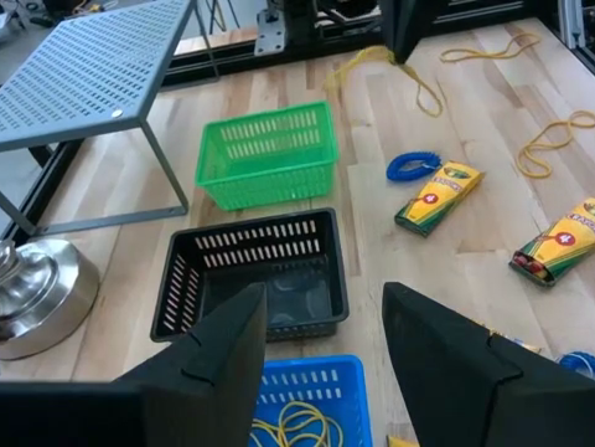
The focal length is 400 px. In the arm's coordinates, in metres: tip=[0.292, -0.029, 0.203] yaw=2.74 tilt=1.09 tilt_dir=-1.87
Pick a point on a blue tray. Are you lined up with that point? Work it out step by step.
Blue tray: pixel (305, 416)
Spot straight below the gripper: below the image
Error right in the image ~ -0.040 m
Error up in the image ~ 0.034 m
Image right, in the arm's axes = (cos(yaw), sin(yaw)) = (cos(2.74), sin(2.74)) = (-0.920, 0.391)
Image up, in the arm's axes = (-sin(yaw), cos(yaw)) = (-0.391, -0.920)
Move = error right * image right + error up * image up = -0.040 * (-0.920, 0.391) + 0.034 * (-0.391, -0.920) = (0.024, -0.047) m
Goal = tip + move = (0.292, -0.029) + (0.024, -0.047) = (0.316, -0.076) m
Length of the move = sqrt(0.024**2 + (-0.047)**2) = 0.053 m
Lined up (within 0.02 m)? 0.053 >= 0.02, so no
